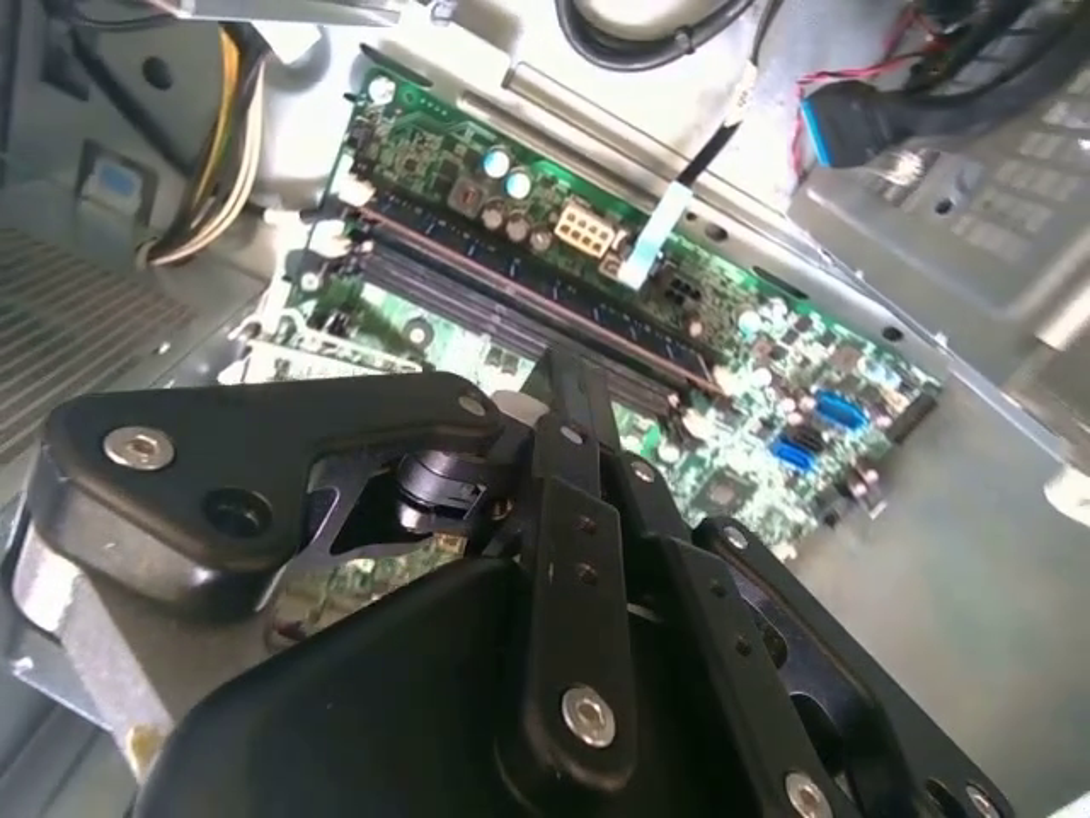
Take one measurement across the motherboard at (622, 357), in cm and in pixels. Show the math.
True size ≈ 23.6 cm
Edges: (338, 234), (882, 470)
Apparent size = √((882 − 338)² + (470 − 234)²) = 593 px
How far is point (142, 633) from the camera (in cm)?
6.3
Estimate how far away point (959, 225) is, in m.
0.15
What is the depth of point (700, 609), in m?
0.08
